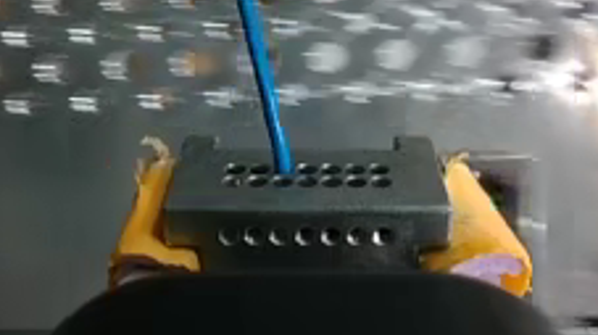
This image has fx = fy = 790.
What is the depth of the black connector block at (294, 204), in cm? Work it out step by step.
Real size ≈ 4.2 cm
Edges: (167, 204), (449, 204)
Size in the image = 449 - 167 = 282 px
Depth = focal length * real size / size in the image = 790 * 4.2 / 282 = 11.8 cm
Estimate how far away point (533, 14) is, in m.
0.223
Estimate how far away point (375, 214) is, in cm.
11.6
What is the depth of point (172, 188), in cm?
12.2
